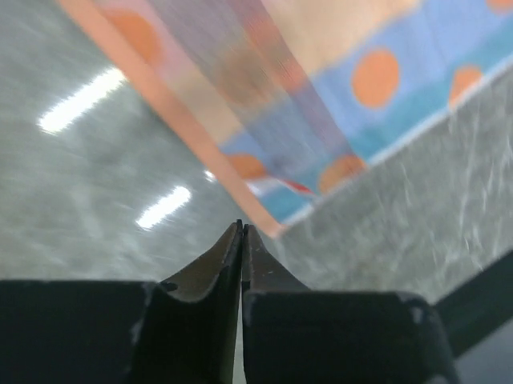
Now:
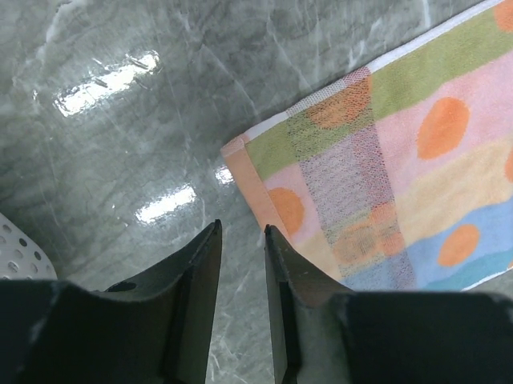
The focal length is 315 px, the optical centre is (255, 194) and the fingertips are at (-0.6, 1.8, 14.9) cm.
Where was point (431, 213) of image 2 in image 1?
[324, 29]
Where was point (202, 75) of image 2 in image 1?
out of view
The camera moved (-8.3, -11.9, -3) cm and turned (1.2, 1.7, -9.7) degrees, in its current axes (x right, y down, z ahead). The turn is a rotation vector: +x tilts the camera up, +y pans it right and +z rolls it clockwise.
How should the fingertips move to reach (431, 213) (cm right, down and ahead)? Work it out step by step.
Same point in image 1: (324, 29)
Lens distortion: small
Corrected for the turn = (324, 29) rotated by (-1.2, -1.7, 9.7) degrees = (339, 51)
Disparity in y = 51 - 213 = -162 px
Pixels from centre = 51 - 194 = -143 px
Depth = (focal length * move down - pixels from centre * move ahead) / disparity = (315 * (-11.9) - (-143) * (-3)) / (-162) = (-3748.5 - 429) / (-162) = -4177.5 / (-162) = 25.8 cm
Right of the camera ≈ 14.6 cm
Down from the camera ≈ 1.6 cm
Offset = (right, down, depth) - fingertips = (14.6, 1.6, 25.8) - (-0.6, 1.8, 14.9) = (15.2, -0.2, 10.9) cm
Between the fingers? no
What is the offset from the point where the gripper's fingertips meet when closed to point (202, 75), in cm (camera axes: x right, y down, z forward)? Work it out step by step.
Same point in image 1: out of view, so can't triangulate
Depth by eye ≈ 17.9 cm
Right of the camera = (x - centre x) * depth / focal length = (202 - 255) * 17.9 / 315 = -3.0 cm
Down from the camera = (y - centre y) * depth / focal length = (75 - 194) * 17.9 / 315 = -6.8 cm
Offset = (right, down, depth) - fingertips = (-3.0, -6.8, 17.9) - (-0.6, 1.8, 14.9) = (-2.4, -8.6, 3.0) cm
Between the fingers? no
